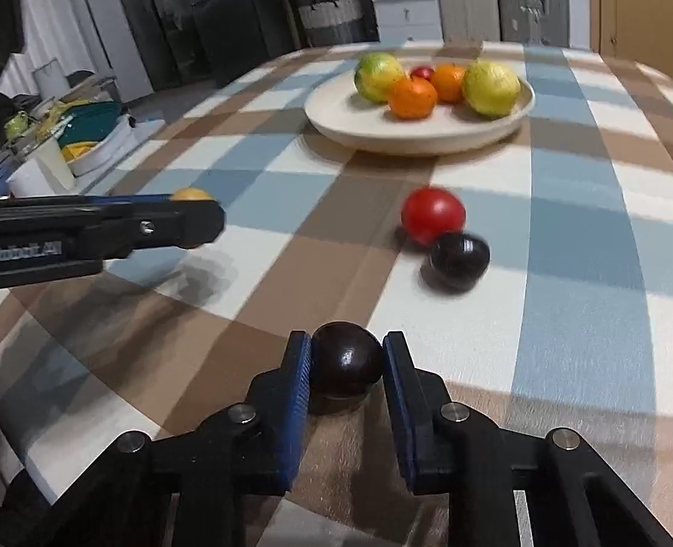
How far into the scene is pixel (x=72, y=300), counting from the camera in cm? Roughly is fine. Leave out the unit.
22
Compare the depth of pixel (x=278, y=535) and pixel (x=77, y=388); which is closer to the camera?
pixel (x=278, y=535)
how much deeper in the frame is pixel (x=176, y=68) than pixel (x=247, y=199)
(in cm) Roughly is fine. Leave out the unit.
235
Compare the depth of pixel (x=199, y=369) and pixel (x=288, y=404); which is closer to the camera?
pixel (x=288, y=404)
